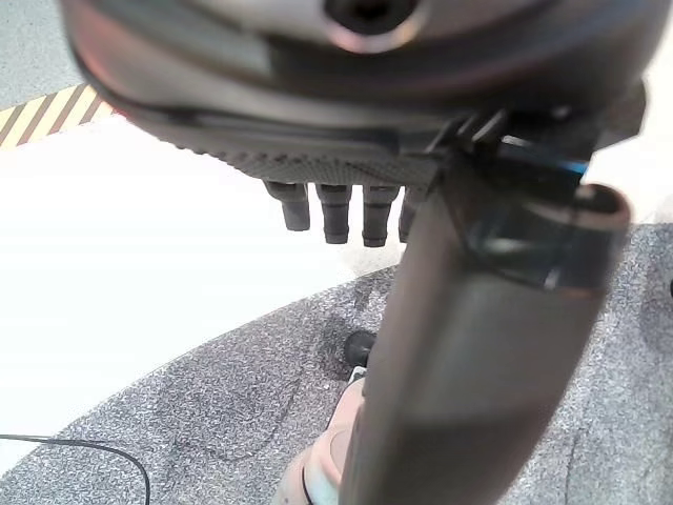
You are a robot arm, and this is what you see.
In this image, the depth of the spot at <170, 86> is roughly 71 millimeters.
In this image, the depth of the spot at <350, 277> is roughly 526 millimeters.
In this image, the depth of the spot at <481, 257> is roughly 84 millimeters.
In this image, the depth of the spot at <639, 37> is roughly 74 millimeters.
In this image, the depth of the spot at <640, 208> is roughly 532 millimeters.
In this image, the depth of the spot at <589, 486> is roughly 486 millimeters.
